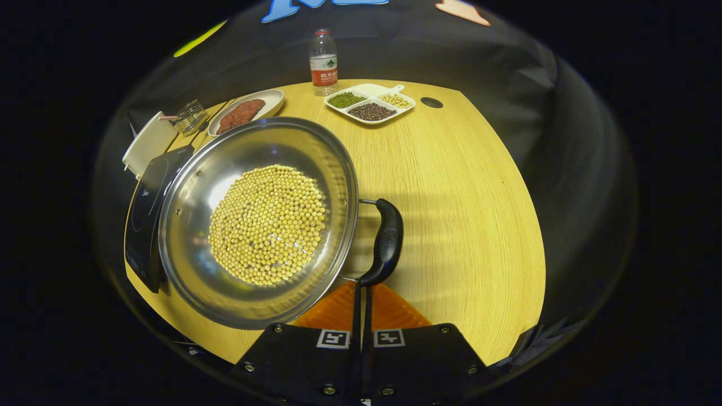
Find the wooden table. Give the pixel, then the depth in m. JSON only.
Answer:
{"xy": [462, 215], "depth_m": 0.215}

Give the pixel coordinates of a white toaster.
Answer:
(148, 144)

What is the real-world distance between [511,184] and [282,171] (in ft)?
1.236

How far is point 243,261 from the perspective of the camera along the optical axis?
178 mm

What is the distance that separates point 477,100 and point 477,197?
0.457 m

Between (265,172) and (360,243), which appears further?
(265,172)

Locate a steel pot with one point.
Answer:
(194, 180)

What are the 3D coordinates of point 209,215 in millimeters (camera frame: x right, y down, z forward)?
(-231, 13, 201)

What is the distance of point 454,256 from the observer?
0.189m

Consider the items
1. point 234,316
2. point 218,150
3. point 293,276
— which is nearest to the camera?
point 234,316

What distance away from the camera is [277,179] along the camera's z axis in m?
0.227

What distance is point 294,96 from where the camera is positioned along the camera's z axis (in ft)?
1.218

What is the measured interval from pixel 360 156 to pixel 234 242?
0.227 metres

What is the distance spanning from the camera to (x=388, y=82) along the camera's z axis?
1.303 ft

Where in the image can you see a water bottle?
(322, 56)

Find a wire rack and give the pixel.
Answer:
(189,115)

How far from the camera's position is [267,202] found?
212 millimetres

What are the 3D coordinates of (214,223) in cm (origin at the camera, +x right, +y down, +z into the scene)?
(-21.5, 2.7, 19.8)

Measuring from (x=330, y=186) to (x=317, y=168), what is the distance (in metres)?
0.035

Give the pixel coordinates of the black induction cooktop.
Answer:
(141, 208)

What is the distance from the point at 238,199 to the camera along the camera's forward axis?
0.701 ft

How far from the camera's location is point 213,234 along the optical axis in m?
0.191

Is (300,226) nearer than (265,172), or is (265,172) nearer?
(300,226)
